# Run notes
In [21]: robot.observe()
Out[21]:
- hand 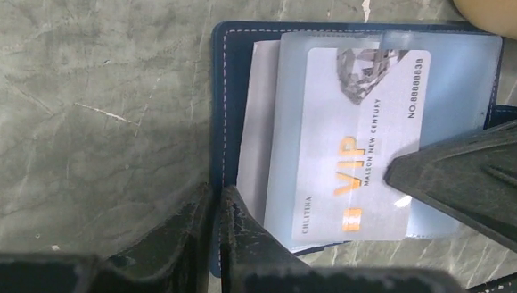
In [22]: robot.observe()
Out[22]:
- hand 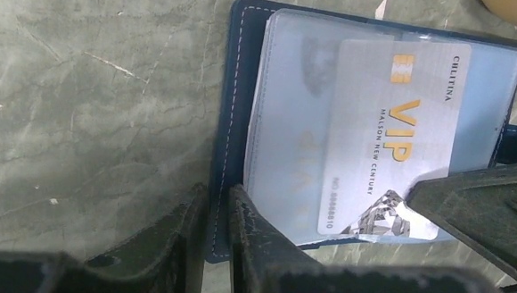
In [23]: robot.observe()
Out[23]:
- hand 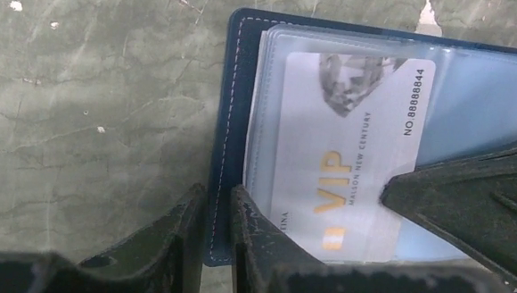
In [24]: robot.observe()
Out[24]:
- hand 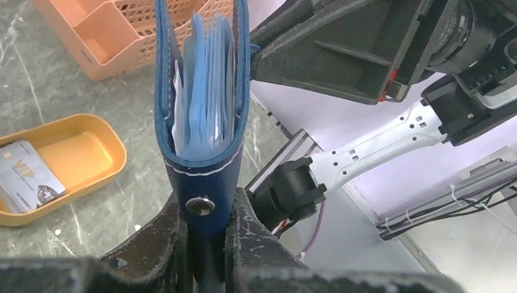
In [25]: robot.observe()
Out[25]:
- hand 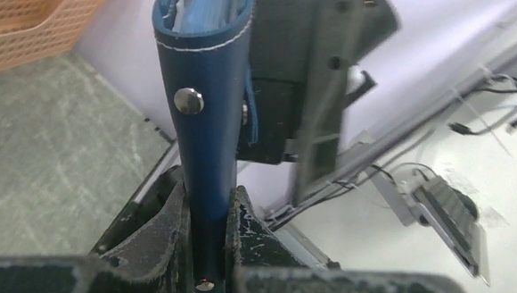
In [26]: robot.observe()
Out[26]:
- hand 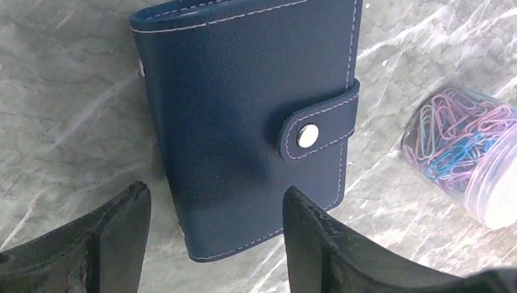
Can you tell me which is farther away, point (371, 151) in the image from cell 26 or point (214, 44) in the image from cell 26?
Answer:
Point (371, 151) in the image from cell 26
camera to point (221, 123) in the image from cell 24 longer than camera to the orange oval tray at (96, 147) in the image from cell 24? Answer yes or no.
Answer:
No
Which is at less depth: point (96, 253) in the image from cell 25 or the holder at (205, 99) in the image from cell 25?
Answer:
The holder at (205, 99) in the image from cell 25
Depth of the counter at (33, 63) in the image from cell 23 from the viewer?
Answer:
Around 114 mm
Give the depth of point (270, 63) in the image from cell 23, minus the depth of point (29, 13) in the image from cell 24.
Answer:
-473 mm
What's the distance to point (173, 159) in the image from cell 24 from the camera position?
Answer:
Around 82 mm
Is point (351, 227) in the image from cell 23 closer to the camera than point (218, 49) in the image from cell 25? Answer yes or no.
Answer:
No
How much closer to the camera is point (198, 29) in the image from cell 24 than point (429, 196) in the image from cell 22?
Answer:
58 mm
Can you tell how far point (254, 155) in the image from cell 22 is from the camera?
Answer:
Around 149 mm
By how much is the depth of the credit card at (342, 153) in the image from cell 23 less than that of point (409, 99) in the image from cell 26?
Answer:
56 mm
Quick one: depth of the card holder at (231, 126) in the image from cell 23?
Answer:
Around 143 mm
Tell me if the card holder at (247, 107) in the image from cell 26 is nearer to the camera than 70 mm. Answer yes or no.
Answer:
No
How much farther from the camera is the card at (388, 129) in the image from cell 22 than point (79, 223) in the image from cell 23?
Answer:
27 mm
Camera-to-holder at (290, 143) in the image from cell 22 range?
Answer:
Around 152 mm
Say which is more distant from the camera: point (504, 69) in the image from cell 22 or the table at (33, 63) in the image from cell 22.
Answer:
Point (504, 69) in the image from cell 22
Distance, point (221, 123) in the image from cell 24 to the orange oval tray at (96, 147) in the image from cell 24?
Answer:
Around 519 mm
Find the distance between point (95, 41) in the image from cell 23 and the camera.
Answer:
Around 119 mm
